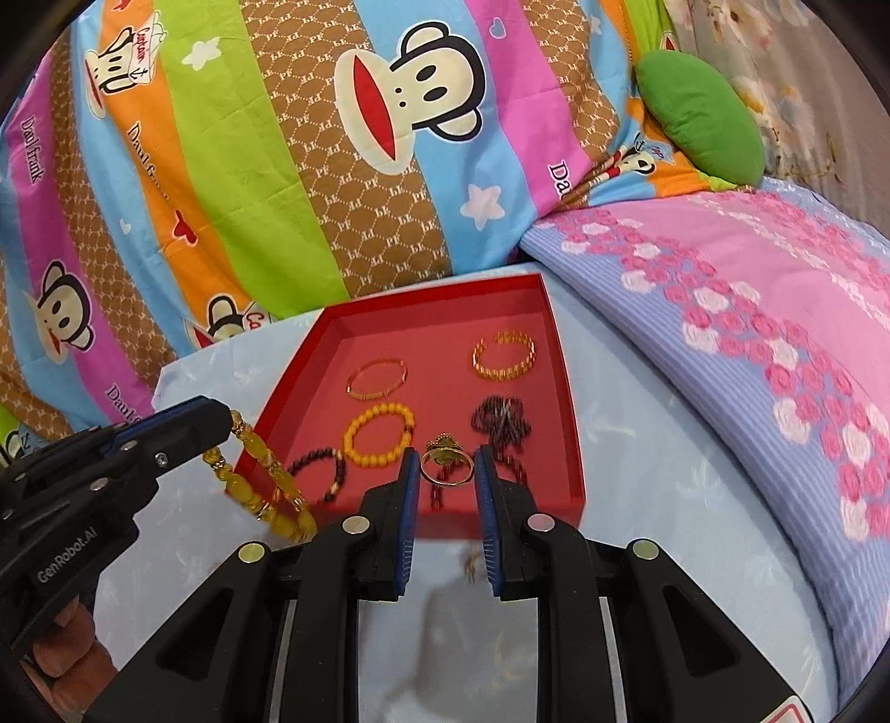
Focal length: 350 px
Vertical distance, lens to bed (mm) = 209
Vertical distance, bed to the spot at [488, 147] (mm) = 159
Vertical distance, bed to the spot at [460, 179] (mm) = 129
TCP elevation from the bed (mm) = 97
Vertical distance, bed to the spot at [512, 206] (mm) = 76
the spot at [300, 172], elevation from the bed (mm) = 203
